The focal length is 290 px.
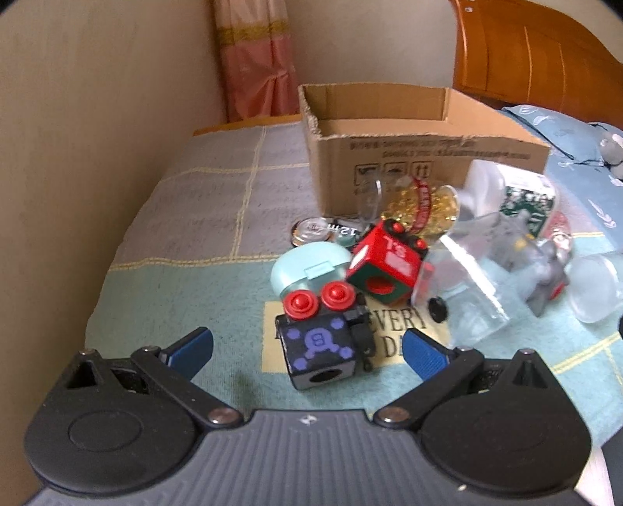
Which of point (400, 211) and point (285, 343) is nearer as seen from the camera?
point (285, 343)

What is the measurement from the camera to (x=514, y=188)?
0.598 feet

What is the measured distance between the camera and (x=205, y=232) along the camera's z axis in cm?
25.0

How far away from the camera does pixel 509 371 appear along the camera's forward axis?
6.8cm

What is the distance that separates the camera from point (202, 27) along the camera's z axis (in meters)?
0.575

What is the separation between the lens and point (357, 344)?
144 millimetres

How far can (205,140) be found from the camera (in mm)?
411

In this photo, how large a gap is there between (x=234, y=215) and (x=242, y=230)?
1.01 inches

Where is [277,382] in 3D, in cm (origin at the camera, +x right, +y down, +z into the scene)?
(-1.7, 6.9, 15.4)

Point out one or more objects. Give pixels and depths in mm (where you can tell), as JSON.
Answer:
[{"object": "black cube toy", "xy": [317, 350], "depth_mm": 139}, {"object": "gray toy", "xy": [541, 268]}, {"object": "cardboard box", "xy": [409, 164], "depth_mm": 216}, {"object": "cloth-covered tabletop", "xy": [175, 280], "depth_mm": 211}]

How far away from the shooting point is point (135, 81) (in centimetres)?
33.0

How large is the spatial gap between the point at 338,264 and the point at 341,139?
0.297ft

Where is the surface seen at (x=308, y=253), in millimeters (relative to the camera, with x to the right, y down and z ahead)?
(0, -5, 195)

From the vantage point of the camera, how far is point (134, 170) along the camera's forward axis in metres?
0.360

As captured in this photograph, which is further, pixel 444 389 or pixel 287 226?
pixel 287 226

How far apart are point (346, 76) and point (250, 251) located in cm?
113.8

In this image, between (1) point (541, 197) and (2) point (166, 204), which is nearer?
(1) point (541, 197)

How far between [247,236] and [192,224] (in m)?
0.062
